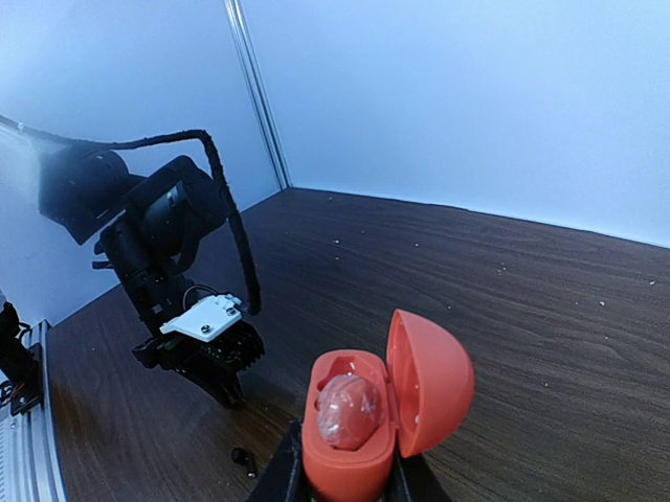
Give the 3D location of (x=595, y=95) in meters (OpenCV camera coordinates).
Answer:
(0.350, -0.210, 0.369)

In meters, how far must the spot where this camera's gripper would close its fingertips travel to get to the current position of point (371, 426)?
0.031

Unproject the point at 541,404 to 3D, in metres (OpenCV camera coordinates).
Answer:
(0.171, 0.132, 0.248)

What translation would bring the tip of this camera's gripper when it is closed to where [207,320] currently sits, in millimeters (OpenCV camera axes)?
(-103, 1, 164)

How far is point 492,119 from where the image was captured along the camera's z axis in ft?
1.643

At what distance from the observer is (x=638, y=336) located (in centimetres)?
26.4

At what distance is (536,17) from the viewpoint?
37.0cm

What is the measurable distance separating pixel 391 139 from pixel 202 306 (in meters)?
0.511

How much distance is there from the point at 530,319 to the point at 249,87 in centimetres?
83.9

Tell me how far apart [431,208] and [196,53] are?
0.660 meters

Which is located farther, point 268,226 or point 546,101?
point 268,226

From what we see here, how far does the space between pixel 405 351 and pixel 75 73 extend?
83.0cm

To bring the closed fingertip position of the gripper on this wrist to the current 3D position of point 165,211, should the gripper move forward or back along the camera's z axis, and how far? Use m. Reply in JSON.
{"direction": "forward", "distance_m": 0.164}

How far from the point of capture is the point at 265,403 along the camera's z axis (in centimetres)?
32.7

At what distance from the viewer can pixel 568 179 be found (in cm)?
45.4

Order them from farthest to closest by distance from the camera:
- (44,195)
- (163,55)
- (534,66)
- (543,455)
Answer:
1. (163,55)
2. (534,66)
3. (44,195)
4. (543,455)

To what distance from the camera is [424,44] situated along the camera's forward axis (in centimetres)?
51.3

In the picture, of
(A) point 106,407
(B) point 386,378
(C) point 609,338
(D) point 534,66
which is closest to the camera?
(B) point 386,378

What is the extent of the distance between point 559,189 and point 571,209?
37 mm

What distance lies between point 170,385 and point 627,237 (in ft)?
2.182

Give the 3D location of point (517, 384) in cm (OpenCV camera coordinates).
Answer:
(15.9, 12.2, 27.5)

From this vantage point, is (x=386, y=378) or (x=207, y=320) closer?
(x=386, y=378)

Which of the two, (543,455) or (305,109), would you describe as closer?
(543,455)

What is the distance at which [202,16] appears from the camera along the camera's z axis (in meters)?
0.706

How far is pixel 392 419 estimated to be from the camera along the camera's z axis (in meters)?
0.072

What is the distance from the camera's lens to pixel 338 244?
58.4 cm

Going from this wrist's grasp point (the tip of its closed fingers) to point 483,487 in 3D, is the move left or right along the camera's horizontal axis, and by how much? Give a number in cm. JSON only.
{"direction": "right", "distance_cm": 10.3}
